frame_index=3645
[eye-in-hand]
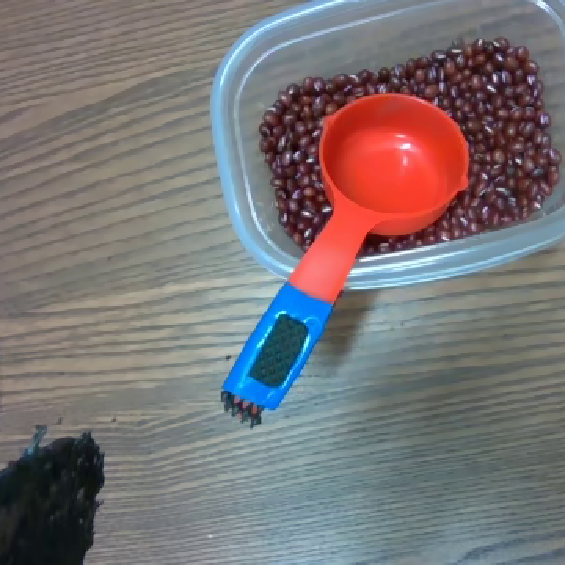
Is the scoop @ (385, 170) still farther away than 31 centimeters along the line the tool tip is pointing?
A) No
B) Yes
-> A) No
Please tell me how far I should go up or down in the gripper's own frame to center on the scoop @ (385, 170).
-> 1.9 centimeters up
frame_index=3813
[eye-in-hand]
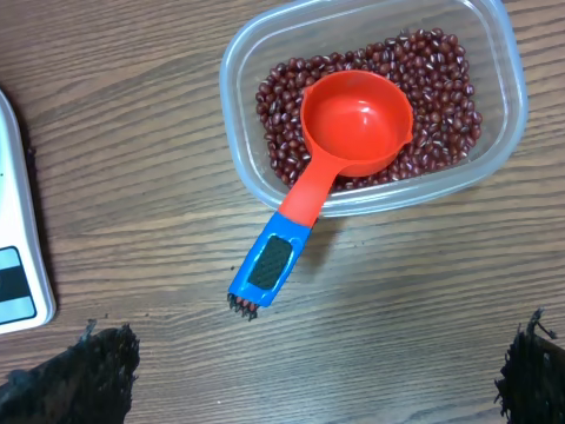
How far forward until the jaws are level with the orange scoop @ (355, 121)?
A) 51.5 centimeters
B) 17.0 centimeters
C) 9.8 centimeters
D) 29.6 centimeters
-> B) 17.0 centimeters
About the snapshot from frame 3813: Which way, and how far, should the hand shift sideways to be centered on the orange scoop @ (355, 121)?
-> 1.8 centimeters right
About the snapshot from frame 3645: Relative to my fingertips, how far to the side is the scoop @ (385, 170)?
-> 1.5 centimeters right
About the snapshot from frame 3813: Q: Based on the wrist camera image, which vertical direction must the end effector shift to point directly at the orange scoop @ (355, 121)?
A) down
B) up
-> B) up
